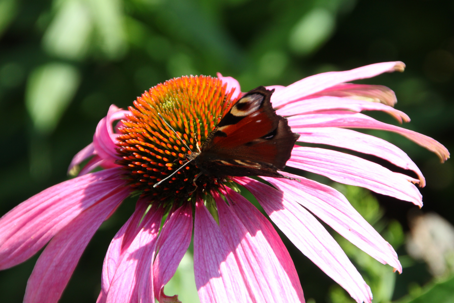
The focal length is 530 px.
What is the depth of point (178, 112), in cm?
13.7
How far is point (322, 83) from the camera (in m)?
0.14
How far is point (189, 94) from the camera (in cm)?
14.2
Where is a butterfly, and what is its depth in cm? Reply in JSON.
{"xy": [245, 140], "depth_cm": 11.9}
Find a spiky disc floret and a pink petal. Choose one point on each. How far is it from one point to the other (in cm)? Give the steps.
Spiky disc floret: at (163, 142), depth ≈ 13.6 cm
Pink petal: at (365, 123), depth ≈ 12.4 cm
Gap in the image plane ≈ 4.9 cm
Depth gap = 13.6 − 12.4 = 1.2 cm
Total distance = √(gap in the image plane² + depth gap²) = √(4.9² + 1.2²) = 5.0 cm
